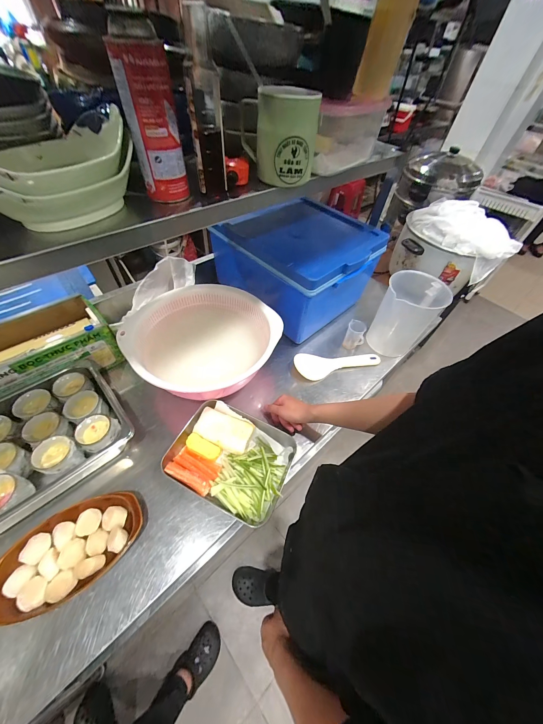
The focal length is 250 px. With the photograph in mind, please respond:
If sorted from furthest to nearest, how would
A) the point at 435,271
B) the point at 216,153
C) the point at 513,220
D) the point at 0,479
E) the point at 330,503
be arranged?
the point at 513,220 > the point at 435,271 > the point at 0,479 > the point at 216,153 > the point at 330,503

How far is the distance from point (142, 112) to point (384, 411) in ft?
1.912

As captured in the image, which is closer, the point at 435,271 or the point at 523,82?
the point at 435,271

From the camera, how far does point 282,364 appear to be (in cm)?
76.9

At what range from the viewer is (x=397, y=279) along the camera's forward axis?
29.04 inches

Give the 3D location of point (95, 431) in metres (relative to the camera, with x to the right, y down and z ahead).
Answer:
(-0.386, 0.153, 0.557)

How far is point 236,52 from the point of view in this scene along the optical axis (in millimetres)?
414

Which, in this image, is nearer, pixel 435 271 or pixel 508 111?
pixel 435 271

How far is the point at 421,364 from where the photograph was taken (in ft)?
7.046

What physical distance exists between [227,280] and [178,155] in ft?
1.980

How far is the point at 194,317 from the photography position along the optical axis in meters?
0.734

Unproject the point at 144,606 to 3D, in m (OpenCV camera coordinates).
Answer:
(-0.221, 0.425, 0.442)

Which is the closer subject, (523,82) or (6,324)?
(6,324)

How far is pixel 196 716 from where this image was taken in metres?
0.874

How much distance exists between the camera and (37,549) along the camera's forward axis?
0.451 metres

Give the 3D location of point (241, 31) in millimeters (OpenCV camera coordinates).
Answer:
(-50, -558, 430)

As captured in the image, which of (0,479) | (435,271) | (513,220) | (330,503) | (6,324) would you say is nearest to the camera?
(330,503)

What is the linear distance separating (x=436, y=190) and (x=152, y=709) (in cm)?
215.8

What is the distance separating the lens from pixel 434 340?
7.252 ft

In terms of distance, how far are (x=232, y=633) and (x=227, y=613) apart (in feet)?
0.209

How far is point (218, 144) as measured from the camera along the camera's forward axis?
0.380 m

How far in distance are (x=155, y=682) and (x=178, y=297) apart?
135.8 centimetres

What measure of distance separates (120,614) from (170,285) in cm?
78.9
